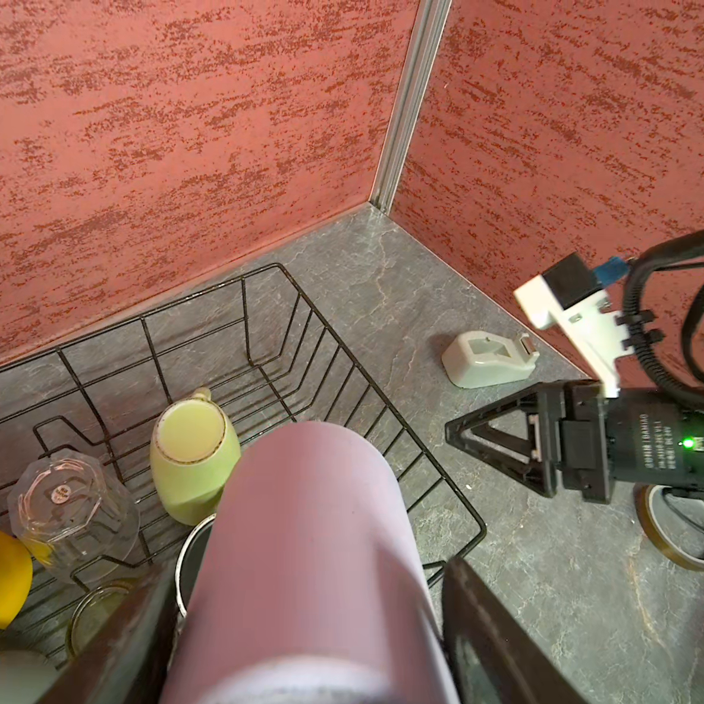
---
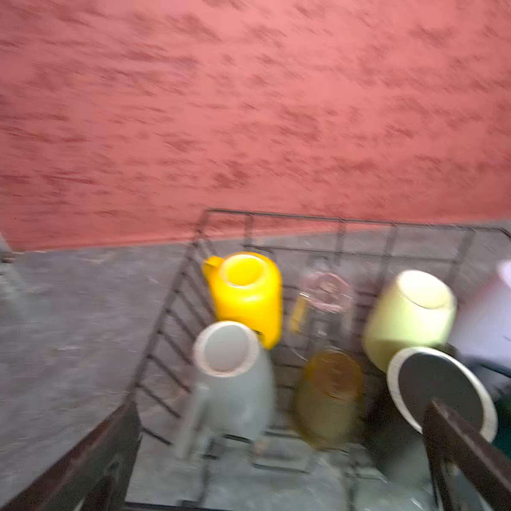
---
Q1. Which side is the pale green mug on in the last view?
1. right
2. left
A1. 1

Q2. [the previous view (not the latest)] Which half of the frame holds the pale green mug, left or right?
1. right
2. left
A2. 2

